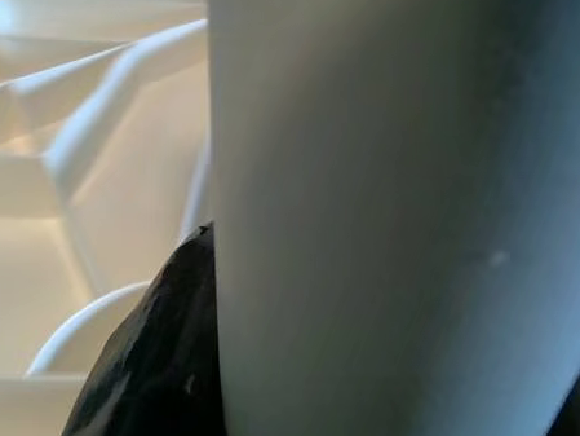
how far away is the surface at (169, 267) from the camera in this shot About 3in.
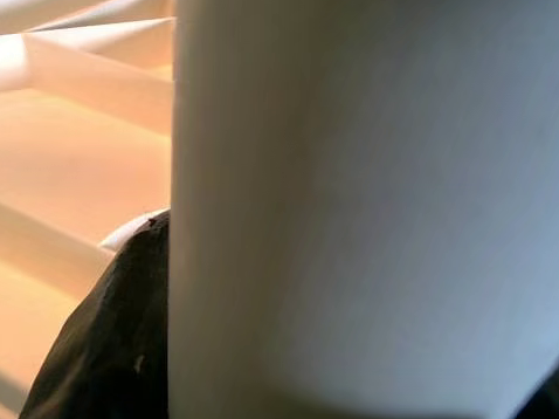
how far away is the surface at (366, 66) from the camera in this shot About 2in.
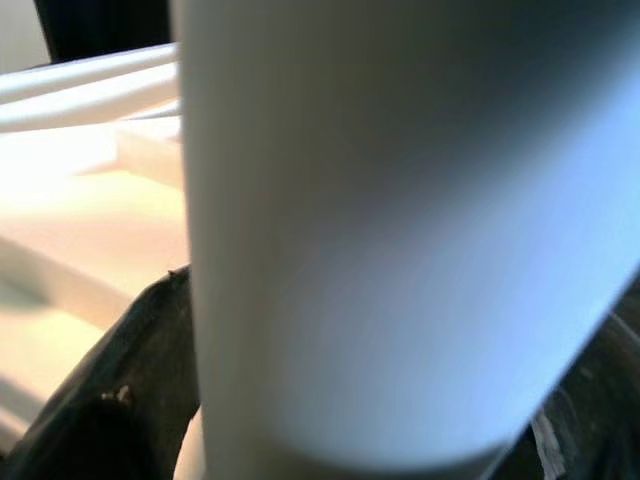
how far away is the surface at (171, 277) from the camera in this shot About 3in.
